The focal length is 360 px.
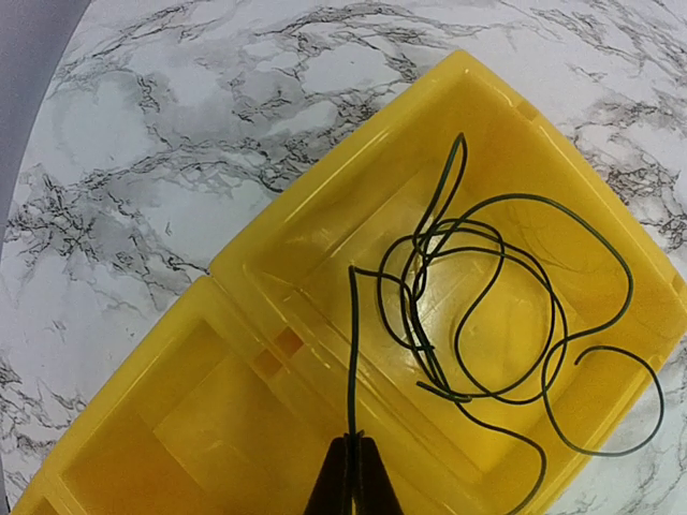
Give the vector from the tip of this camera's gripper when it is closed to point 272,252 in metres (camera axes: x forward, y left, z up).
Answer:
(0.017, 0.025, 0.057)

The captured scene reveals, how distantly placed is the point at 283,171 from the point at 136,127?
114mm

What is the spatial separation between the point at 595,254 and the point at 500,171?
2.05 inches

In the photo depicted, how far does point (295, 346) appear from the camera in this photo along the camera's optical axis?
102 mm

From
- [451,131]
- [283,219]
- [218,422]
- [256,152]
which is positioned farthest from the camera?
[256,152]

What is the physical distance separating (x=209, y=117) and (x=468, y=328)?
19.2cm

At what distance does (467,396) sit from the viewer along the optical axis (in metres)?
0.169

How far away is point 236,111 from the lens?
7.82 inches

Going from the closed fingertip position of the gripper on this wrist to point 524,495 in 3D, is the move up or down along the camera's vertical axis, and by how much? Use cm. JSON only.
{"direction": "down", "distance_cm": 5.1}

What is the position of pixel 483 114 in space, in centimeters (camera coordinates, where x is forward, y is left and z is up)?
(11.6, -4.8, 5.4)

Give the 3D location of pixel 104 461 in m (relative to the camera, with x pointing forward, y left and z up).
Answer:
(0.117, 0.108, -0.086)

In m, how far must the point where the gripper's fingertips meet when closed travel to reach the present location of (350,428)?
0.008

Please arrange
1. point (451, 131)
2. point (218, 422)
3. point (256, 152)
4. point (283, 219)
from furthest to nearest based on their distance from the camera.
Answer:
point (256, 152), point (218, 422), point (451, 131), point (283, 219)

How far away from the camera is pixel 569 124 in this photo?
7.48 inches

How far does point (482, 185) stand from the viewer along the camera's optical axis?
158 millimetres

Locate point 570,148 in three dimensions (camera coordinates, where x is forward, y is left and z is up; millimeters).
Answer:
(108, -78, 41)

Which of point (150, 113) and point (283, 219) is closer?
point (283, 219)

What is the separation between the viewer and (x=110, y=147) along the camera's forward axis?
0.658ft

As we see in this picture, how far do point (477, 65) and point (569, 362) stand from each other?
157mm

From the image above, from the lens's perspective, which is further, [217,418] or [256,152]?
[256,152]

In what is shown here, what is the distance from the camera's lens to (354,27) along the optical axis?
0.670 ft

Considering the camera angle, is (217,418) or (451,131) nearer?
(451,131)

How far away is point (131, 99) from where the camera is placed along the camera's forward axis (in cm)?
20.5

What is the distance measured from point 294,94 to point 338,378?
6.62 inches

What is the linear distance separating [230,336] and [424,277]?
0.104m

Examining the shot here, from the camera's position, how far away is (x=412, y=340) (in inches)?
6.82

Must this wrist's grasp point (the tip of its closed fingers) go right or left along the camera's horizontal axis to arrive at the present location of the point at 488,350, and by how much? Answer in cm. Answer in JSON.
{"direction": "right", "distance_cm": 6.9}
